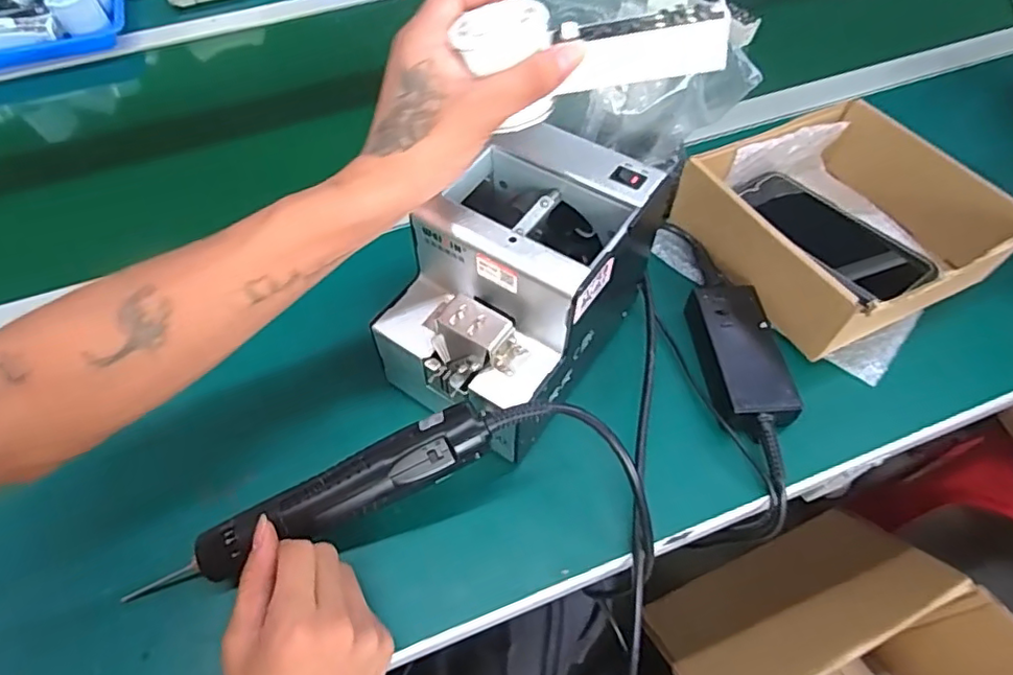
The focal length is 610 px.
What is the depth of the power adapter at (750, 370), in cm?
46.0
